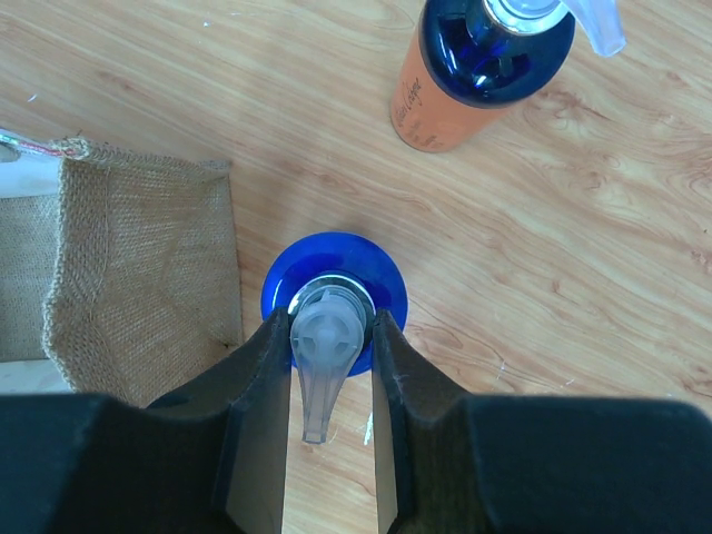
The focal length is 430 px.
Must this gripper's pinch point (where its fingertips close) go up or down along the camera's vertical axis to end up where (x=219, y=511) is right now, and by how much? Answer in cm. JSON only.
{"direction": "down", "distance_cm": 2.0}

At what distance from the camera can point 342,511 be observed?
0.319 metres

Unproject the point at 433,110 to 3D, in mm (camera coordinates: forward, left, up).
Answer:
(194, -36, 69)

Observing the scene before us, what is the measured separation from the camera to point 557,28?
5.51 inches

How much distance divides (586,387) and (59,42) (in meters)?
0.432

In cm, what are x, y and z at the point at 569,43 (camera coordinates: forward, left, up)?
(14.9, -7.5, 7.7)

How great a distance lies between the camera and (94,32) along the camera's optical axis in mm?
280

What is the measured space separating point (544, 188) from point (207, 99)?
0.770ft

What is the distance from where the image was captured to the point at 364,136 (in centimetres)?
28.9

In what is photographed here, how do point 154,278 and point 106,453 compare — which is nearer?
point 106,453

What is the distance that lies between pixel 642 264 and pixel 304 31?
280 mm

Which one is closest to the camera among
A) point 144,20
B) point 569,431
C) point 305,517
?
point 569,431

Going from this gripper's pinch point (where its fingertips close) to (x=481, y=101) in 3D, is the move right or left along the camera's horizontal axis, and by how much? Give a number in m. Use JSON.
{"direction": "right", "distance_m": 0.055}

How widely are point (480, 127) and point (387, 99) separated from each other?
0.098 meters

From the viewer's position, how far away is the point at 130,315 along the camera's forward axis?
0.624ft

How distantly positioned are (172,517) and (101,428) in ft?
0.077

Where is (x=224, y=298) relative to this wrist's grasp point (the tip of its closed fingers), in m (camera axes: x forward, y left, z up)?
(0.137, 0.079, -0.003)

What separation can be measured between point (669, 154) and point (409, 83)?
0.211 metres

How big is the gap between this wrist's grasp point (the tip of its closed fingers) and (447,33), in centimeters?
10.9

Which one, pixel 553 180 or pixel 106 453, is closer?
pixel 106 453

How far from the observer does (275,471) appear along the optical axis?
10.4 centimetres

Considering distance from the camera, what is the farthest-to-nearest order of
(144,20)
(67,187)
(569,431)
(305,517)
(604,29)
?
1. (305,517)
2. (144,20)
3. (67,187)
4. (604,29)
5. (569,431)

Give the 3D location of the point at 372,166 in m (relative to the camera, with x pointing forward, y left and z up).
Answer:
(0.291, -0.013, 0.066)

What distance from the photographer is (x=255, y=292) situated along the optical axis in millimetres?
300

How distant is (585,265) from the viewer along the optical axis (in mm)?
300

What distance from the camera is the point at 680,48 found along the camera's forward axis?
284mm
